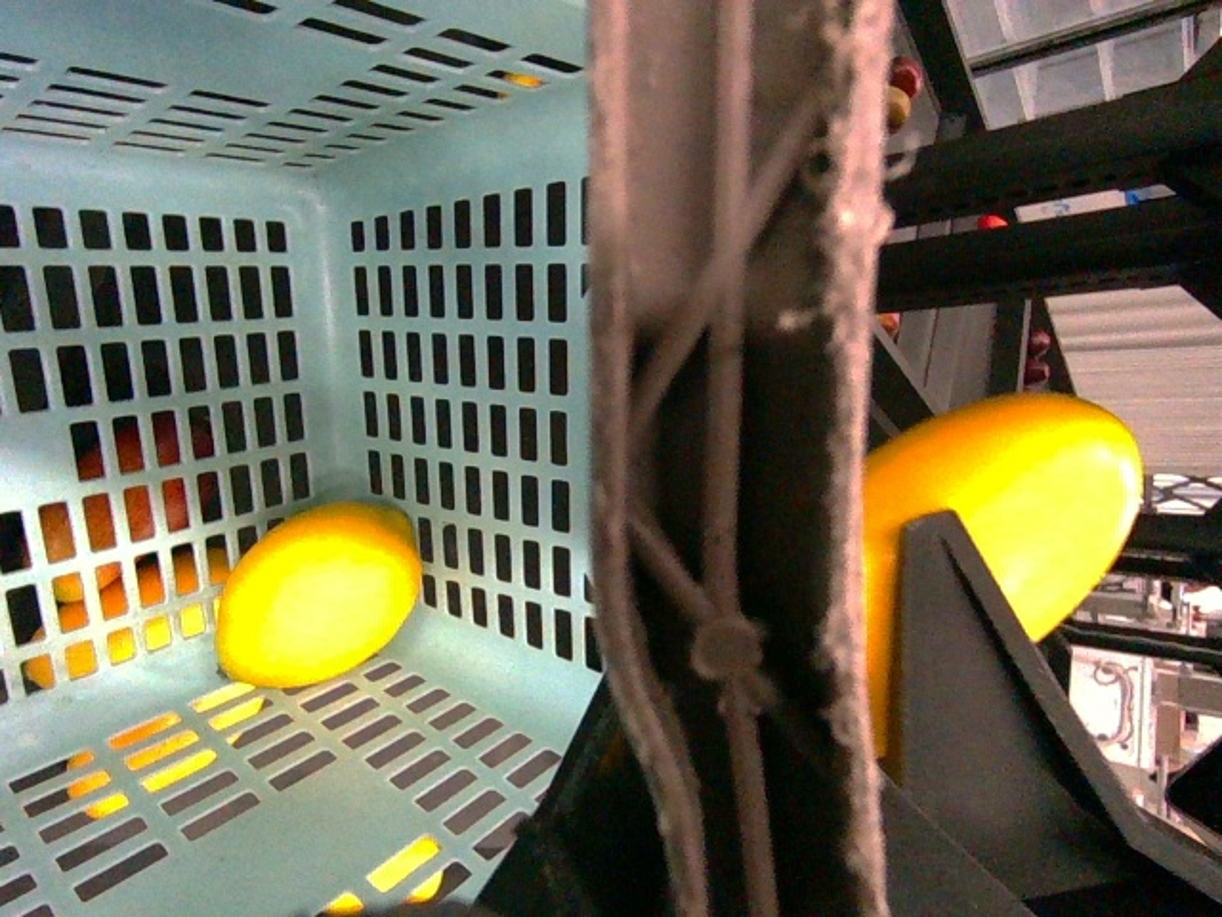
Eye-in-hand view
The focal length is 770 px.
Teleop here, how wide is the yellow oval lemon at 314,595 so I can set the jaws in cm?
7.7 centimetres

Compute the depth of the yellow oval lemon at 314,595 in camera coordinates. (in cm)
29.6 centimetres

